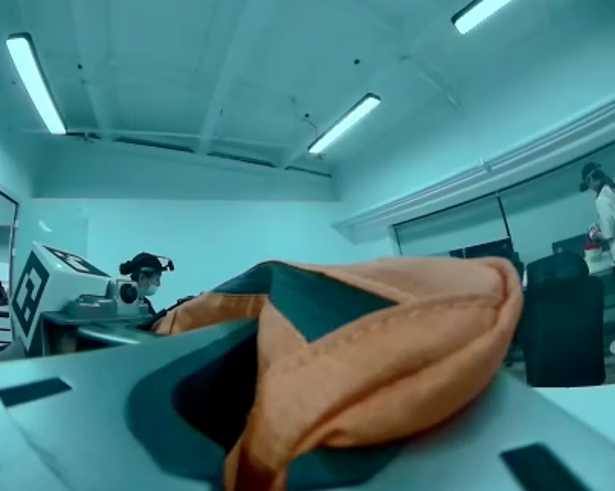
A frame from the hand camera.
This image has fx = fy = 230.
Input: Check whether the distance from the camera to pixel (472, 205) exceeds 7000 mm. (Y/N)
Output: N
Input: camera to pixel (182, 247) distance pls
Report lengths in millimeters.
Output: 2792 mm
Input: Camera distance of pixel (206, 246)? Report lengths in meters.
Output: 2.985 m
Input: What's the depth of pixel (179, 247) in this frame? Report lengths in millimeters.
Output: 2773 mm
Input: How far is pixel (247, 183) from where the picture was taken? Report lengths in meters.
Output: 3.583 m
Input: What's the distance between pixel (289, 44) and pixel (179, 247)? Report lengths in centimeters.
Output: 278.0 cm
